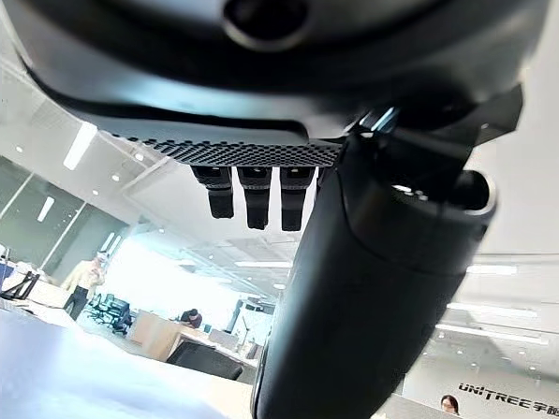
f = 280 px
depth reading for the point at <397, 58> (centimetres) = 4.5
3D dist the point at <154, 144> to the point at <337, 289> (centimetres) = 6.0
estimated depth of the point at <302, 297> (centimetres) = 6.7
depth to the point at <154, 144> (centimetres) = 7.7
